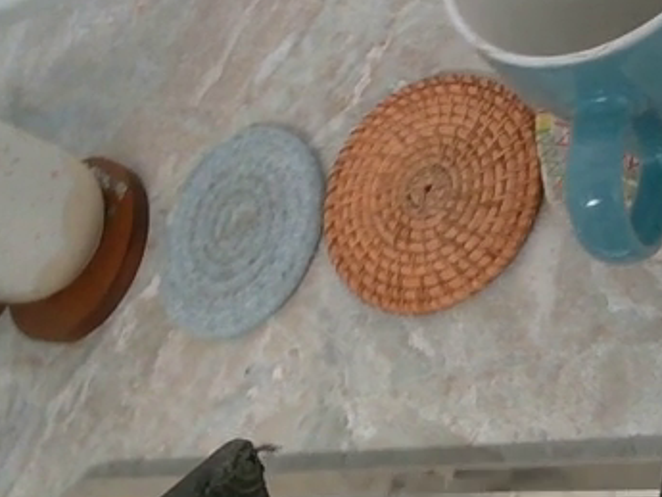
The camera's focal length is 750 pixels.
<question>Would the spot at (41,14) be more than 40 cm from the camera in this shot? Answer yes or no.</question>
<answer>yes</answer>
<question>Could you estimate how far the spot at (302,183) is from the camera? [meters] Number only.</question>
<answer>0.362</answer>
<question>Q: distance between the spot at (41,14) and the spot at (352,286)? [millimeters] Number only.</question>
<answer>409</answer>
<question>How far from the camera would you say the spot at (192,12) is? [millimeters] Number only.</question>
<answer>476</answer>
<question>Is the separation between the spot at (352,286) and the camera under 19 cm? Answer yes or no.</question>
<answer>no</answer>
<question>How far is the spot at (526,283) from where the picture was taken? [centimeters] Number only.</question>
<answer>28.0</answer>
